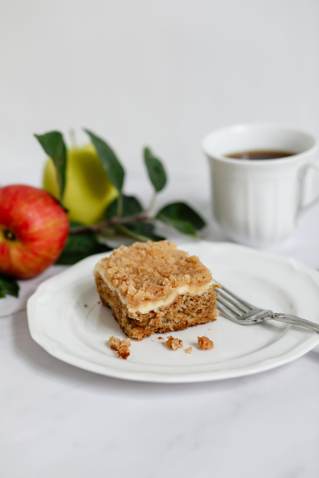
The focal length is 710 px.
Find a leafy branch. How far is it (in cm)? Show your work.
Location: (123, 205)
Endpoints: (35, 135), (194, 235)
Span in pixels = sqrt((194 - 35)**2 + (235 - 135)**2) = 188 px
Physical span ~ 15.4 cm
Distance from the camera = focal length * physical span / span in pixels = 710 * 15.4 / 188 = 58.2 cm
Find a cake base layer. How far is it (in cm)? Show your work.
Location: (163, 314)
Endpoints: (103, 303), (217, 312)
Span in pixels = sqrt((217 - 103)**2 + (312 - 303)**2) = 114 px
Physical span ~ 7.3 cm
Distance from the camera = focal length * physical span / span in pixels = 710 * 7.3 / 114 = 45.5 cm
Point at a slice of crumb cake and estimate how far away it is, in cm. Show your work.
Location: (156, 288)
Endpoints: (94, 276), (215, 300)
Span in pixels = sqrt((215 - 94)**2 + (300 - 276)**2) = 123 px
Physical span ~ 7.8 cm
Distance from the camera = focal length * physical span / span in pixels = 710 * 7.8 / 123 = 45.0 cm
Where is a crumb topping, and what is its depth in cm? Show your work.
Location: (153, 273)
Endpoints: (94, 272), (211, 277)
Span in pixels = sqrt((211 - 94)**2 + (277 - 272)**2) = 117 px
Physical span ~ 7.5 cm
Distance from the camera = focal length * physical span / span in pixels = 710 * 7.5 / 117 = 45.5 cm
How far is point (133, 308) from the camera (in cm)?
42.7
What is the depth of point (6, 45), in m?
0.743
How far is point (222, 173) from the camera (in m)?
0.536
